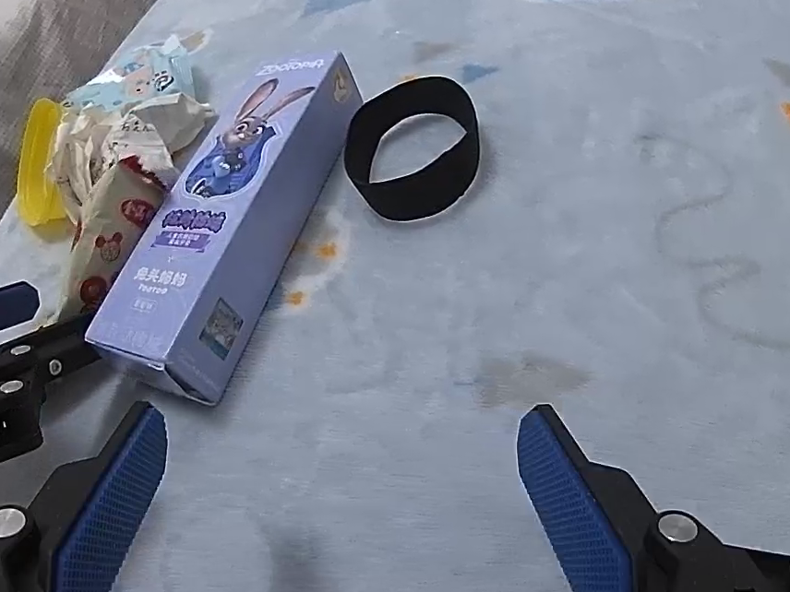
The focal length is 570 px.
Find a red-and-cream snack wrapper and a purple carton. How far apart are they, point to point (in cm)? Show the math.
Red-and-cream snack wrapper: pixel (124, 197), depth ~ 20.1 cm
Purple carton: pixel (181, 313), depth ~ 17.0 cm
Gap across the image ~ 5.2 cm
Depth gap = 20.1 - 17.0 = 3.1 cm
Straight-line distance = sqrt(gap across the image**2 + depth gap**2) = sqrt(5.2**2 + 3.1**2) = 6.1 cm
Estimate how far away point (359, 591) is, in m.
0.131
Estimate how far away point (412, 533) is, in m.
0.137
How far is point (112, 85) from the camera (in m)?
0.304
